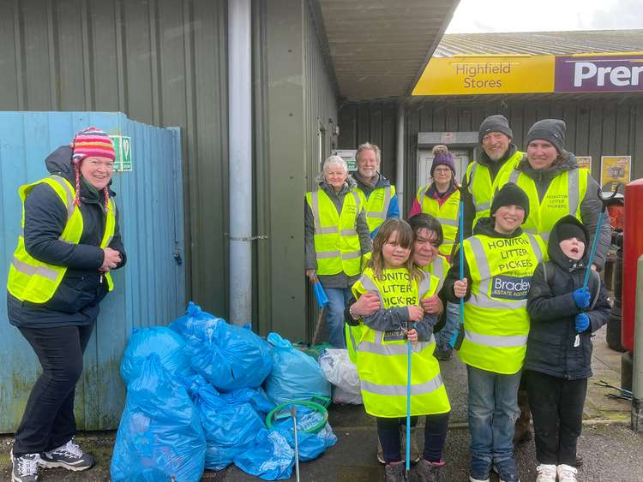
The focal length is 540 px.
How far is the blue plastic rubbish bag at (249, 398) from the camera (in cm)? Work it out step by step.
Endpoints: (221, 392), (267, 414)
Physical size: about 32.0 cm
Size in pixels = sqrt((267 - 221)^2 + (414 - 392)^2) = 51 px
Depth = focal length * physical size / size in pixels = 540 * 32.0 / 51 = 338.8 cm
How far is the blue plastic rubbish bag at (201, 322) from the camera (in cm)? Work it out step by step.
Endpoints: (170, 326), (225, 320)
Physical size: about 37.2 cm
Size in pixels = sqrt((225 - 170)^2 + (326 - 320)^2) = 55 px
Depth = focal length * physical size / size in pixels = 540 * 37.2 / 55 = 365.2 cm
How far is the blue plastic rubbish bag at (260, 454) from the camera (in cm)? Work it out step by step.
Endpoints: (233, 460), (294, 460)
Physical size: about 34.6 cm
Size in pixels = 294 - 233 = 61 px
Depth = focal length * physical size / size in pixels = 540 * 34.6 / 61 = 306.3 cm
